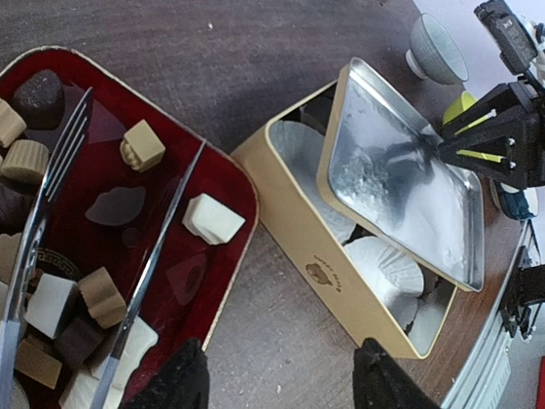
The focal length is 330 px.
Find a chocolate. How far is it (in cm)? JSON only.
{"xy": [213, 218], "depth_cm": 16.4}
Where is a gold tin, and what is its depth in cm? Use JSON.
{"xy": [347, 282], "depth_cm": 18.7}
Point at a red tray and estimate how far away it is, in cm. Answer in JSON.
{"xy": [240, 190], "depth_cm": 19.1}
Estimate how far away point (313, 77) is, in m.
0.287
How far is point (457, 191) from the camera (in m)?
0.279
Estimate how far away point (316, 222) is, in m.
0.174
